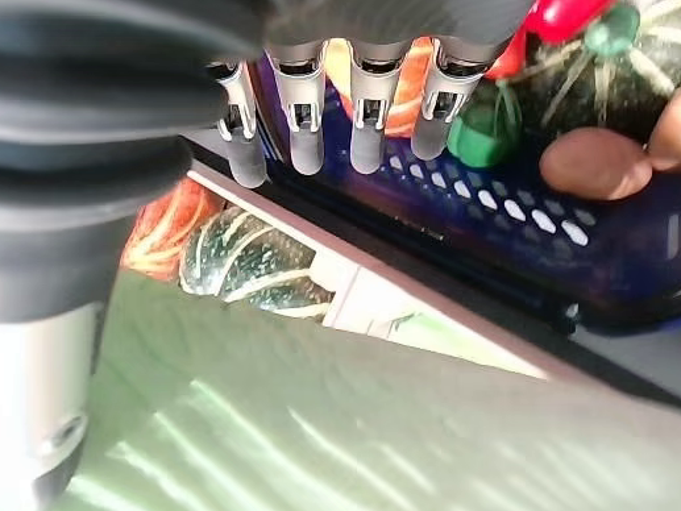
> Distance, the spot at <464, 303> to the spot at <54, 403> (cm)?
About 30.9 cm, straight-line.
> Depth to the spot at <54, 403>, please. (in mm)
It's roughly 75 mm from the lens.
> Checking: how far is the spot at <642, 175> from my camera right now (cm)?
Roughly 39.8 cm from the viewpoint.
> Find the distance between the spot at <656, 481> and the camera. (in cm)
That's 11.9 cm.
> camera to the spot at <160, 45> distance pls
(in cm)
I'd say 5.1 cm.
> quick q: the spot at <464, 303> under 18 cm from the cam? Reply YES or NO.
NO
